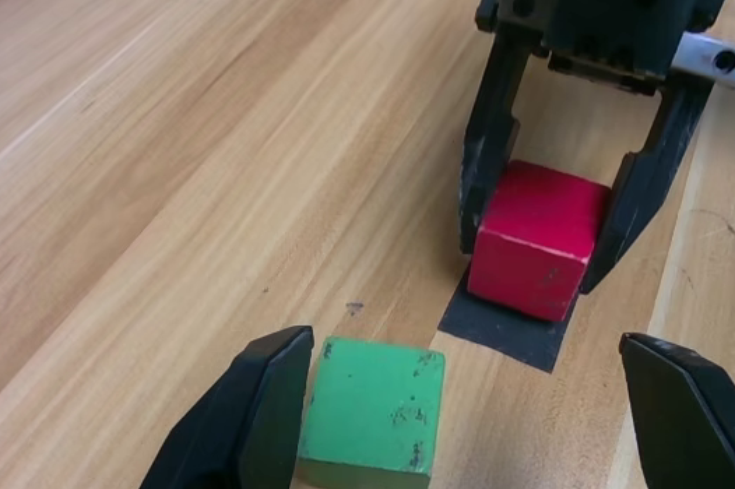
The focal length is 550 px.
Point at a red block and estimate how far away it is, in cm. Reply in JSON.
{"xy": [541, 222], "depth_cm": 19.2}
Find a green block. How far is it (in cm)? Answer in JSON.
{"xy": [370, 425], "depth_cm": 16.1}
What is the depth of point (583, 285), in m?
0.201
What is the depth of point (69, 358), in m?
0.209
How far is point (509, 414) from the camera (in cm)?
20.6
